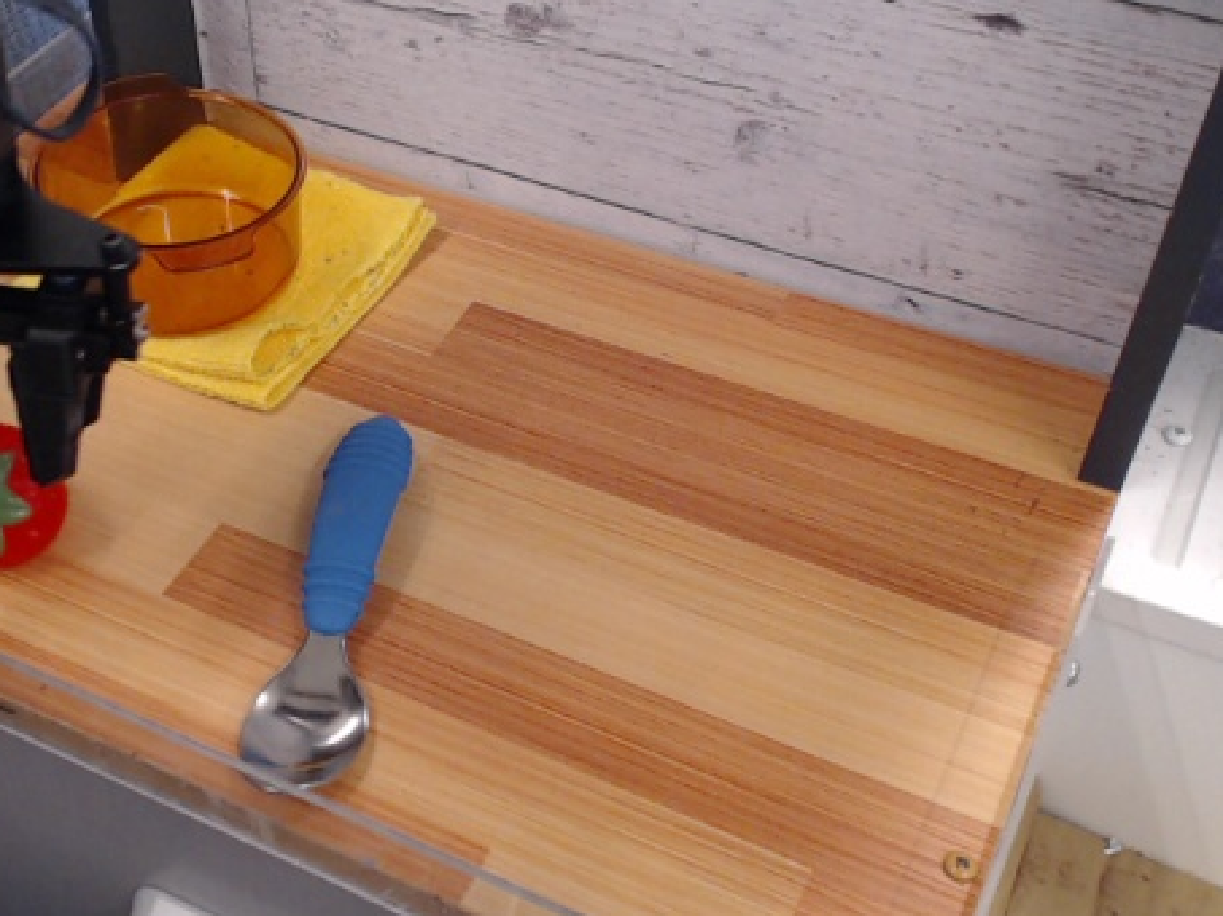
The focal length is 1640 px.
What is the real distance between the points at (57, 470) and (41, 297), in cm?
4.7
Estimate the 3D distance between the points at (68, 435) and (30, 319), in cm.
2.9
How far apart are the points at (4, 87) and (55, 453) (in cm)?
8.5
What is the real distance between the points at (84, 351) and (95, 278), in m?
0.017
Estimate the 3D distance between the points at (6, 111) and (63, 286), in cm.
4.4
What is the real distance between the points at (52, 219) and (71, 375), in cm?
3.5
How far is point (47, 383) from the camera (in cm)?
37.0
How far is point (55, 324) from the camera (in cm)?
36.3
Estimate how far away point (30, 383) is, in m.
0.371
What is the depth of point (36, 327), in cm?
36.2
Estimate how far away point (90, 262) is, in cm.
35.6
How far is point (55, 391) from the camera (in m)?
0.371
